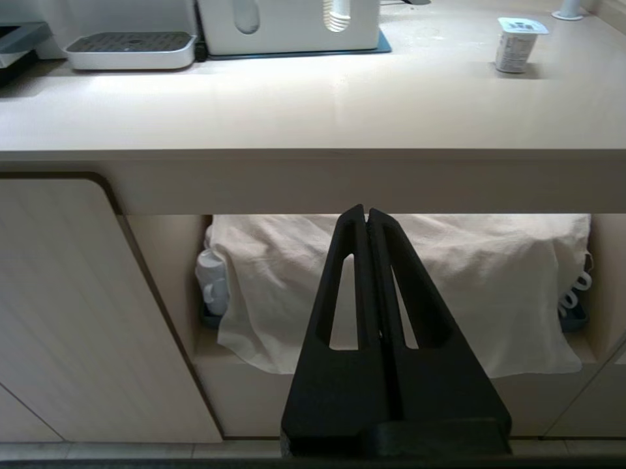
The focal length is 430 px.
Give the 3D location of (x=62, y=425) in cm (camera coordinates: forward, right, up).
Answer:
(105.1, -61.3, -47.0)

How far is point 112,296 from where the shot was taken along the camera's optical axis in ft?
2.210

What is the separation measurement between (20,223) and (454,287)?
70.3cm

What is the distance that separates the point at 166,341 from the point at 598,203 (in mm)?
706

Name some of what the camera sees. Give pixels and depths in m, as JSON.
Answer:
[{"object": "light wood-grain cabinet door", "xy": [29, 313], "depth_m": 0.718}]

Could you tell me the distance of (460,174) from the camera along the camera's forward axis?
500 millimetres

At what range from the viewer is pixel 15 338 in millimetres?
778

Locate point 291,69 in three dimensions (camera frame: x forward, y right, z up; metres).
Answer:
(0.656, -0.032, 0.255)

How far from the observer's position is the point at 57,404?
96.6cm

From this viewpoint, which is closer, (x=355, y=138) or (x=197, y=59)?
(x=355, y=138)

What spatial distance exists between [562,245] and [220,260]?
639 mm

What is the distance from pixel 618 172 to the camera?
1.606 ft

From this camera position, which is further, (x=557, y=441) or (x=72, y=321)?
(x=557, y=441)

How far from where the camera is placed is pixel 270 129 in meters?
0.519

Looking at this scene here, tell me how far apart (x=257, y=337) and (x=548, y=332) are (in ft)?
1.870

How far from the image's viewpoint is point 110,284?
653 mm

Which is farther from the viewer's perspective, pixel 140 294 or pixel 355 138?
pixel 140 294

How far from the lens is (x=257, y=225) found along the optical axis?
0.840m
